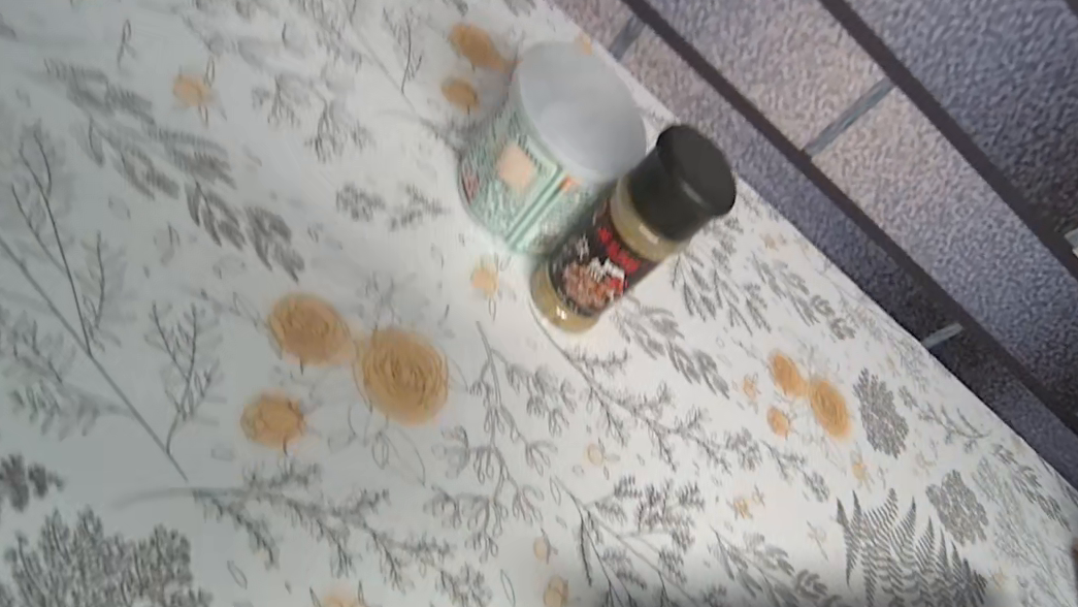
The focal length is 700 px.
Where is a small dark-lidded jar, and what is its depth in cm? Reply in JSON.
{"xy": [679, 186], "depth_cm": 27.1}
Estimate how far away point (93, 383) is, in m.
0.225
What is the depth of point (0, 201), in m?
0.229
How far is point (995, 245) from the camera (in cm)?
53.1
